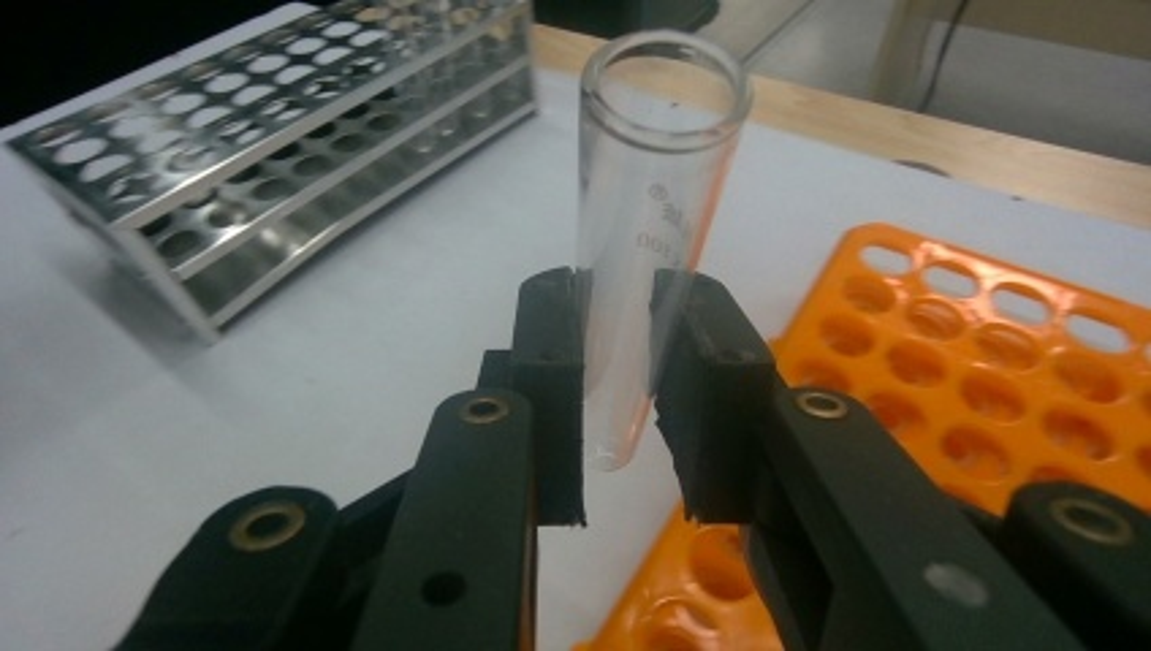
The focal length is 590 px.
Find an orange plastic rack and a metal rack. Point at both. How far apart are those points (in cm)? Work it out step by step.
Orange plastic rack: at (992, 359), depth ≈ 18.8 cm
Metal rack: at (221, 169), depth ≈ 24.1 cm
Offset in the image plane ≈ 28.9 cm
Depth offset = 24.1 - 18.8 = 5.3 cm
Distance = √(offset in the image plane² + depth offset²) = √(28.9² + 5.3²) = 29.4 cm
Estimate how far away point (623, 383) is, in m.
0.09
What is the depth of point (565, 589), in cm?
19.4
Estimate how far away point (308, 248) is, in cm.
29.1
